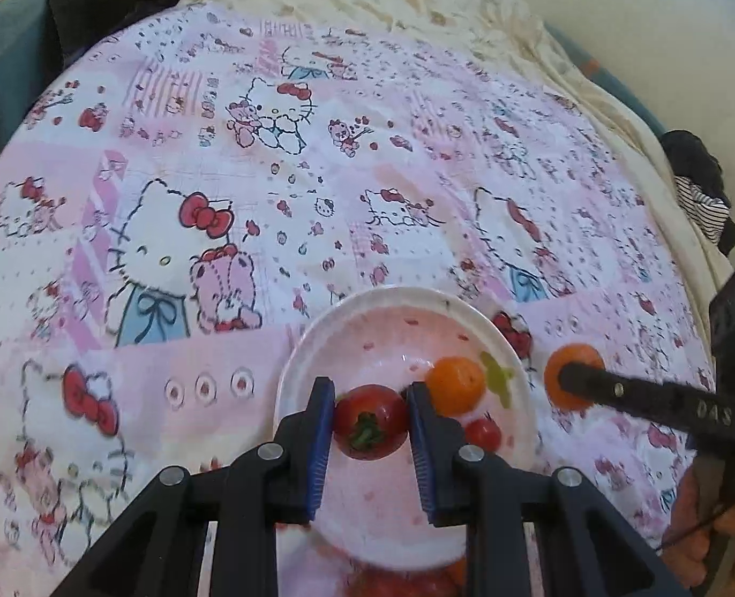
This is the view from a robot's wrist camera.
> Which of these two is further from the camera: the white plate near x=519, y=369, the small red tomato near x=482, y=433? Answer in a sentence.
Of the white plate near x=519, y=369 and the small red tomato near x=482, y=433, the one farther from the camera is the white plate.
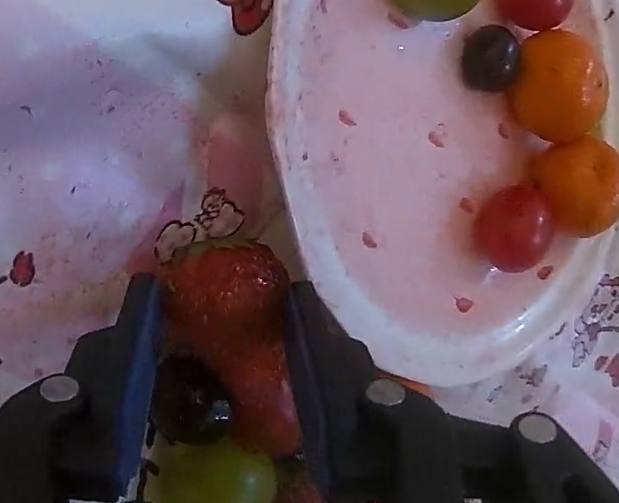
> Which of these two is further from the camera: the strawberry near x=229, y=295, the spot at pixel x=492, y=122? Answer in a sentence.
Of the strawberry near x=229, y=295 and the spot at pixel x=492, y=122, the one farther from the camera is the spot at pixel x=492, y=122.
